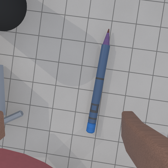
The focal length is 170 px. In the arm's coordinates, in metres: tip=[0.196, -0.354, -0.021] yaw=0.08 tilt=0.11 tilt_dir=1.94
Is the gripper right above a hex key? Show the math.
Hex key: at (13, 116)
Spot straight below the gripper: (70, 115)
Gap right in the picture ~ -0.055 m
Gap up in the picture ~ -0.001 m
Picture right, in the arm's axes = (cos(yaw), sin(yaw)) = (cos(0.08), sin(0.08)) = (0.997, 0.080)
Picture up, in the arm's axes = (-sin(yaw), cos(yaw)) = (-0.080, 0.997)
Move = gap right * picture right + gap up * picture up = -0.055 * (0.997, 0.080) + (-0.001) * (-0.080, 0.997) = (-0.055, -0.005) m
New position = tip + move = (0.196, -0.354) + (-0.055, -0.005) = (0.141, -0.359) m
Distance to move = sqrt((-0.055)**2 + (-0.005)**2) = 0.055 m
Lined up (within 0.02 m)? 0.055 >= 0.02, so no
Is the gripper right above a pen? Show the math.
Pen: at (98, 84)
Spot straight below the gripper: (70, 115)
Gap right in the picture ~ 0.029 m
Gap up in the picture ~ 0.031 m
Picture right, in the arm's axes = (cos(yaw), sin(yaw)) = (cos(0.08), sin(0.08)) = (0.997, 0.080)
Picture up, in the arm's axes = (-sin(yaw), cos(yaw)) = (-0.080, 0.997)
Move = gap right * picture right + gap up * picture up = 0.029 * (0.997, 0.080) + 0.031 * (-0.080, 0.997) = (0.026, 0.033) m
New position = tip + move = (0.196, -0.354) + (0.026, 0.033) = (0.222, -0.321) m
Distance to move = sqrt(0.026**2 + 0.033**2) = 0.042 m
Lined up (within 0.02 m)? 0.042 >= 0.02, so no
